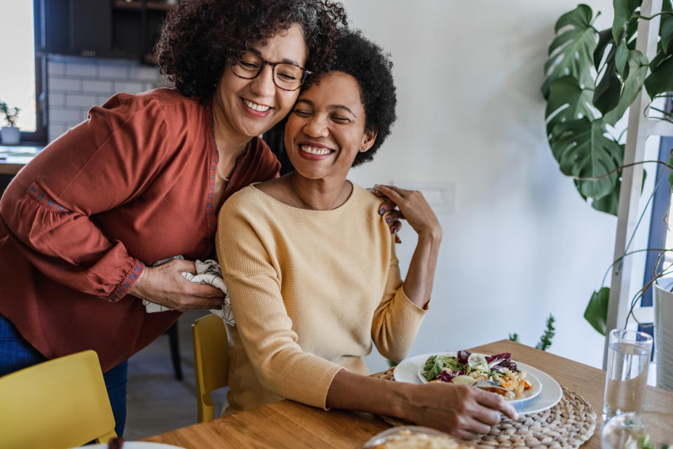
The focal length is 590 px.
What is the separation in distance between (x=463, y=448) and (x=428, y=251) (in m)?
0.83

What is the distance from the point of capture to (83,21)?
4.14 metres

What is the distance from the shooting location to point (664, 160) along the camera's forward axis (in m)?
2.85

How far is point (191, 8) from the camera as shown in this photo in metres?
1.35

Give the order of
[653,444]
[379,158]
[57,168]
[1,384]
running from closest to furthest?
[653,444] < [1,384] < [57,168] < [379,158]

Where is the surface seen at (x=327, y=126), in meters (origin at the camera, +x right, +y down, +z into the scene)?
(-0.02, -0.23, 1.40)

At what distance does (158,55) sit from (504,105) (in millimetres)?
1493

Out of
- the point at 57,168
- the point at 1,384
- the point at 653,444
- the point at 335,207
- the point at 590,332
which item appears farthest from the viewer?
the point at 590,332

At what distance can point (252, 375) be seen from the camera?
53.9 inches

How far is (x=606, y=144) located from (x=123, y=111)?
1.95 m

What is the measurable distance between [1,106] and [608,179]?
12.4 feet

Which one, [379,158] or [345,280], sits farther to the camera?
[379,158]

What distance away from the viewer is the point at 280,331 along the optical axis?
3.95ft

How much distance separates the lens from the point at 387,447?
28.4 inches

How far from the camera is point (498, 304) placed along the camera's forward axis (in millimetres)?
2598

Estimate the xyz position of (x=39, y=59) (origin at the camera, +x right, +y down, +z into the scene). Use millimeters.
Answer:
(-2146, -1188, 4230)

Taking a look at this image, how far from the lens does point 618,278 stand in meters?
2.18

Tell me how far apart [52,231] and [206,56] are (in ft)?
1.68

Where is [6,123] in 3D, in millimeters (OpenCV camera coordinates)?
(-2307, -709, 4094)

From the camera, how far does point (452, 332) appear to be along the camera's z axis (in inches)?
98.3

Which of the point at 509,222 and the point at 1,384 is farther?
the point at 509,222

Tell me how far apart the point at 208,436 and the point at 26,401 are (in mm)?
371
